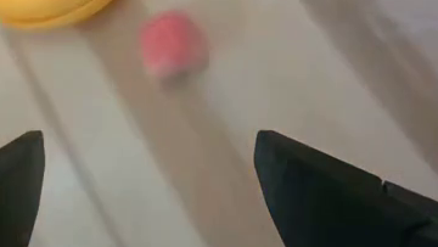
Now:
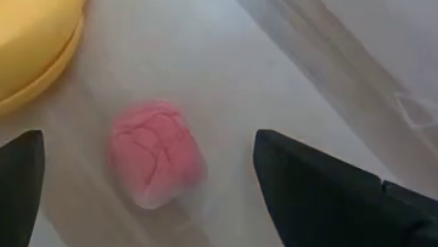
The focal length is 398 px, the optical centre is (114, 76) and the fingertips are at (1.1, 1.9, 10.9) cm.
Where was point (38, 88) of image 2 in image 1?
[100, 0]
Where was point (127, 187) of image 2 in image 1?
[146, 61]
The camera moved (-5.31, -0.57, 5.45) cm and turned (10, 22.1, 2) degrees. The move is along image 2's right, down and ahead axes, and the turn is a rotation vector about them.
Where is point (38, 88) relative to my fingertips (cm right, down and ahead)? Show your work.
Same point in image 1: (100, 0)
Lens distortion: small
Corrected for the turn = (100, 0) rotated by (-10, -22.1, -2) degrees = (-64, 71)
Parallax in x = -64 - 38 = -102 px
Pixels from centre = -64 - 114 = -178 px
Depth = (focal length · move right - pixels from centre · move ahead) / parallax = (398 · (-5.31) - (-178) · 5.45) / (-102) = (-2113.38 - (-970.1)) / (-102) = -1143.28 / (-102) = 11.2 cm
Right of the camera = (x - centre x) · depth / focal length = (38 - 114) · 11.2 / 398 = -2.1 cm
Down from the camera = (y - centre y) · depth / focal length = (88 - 76) · 11.2 / 398 = 0.3 cm
From the fingertips = (right, down, depth) - fingertips = (-2.1, 0.3, 11.2) - (1.1, 1.9, 10.9) = (-3.2, -1.6, 0.3) cm
Between the fingers? maybe
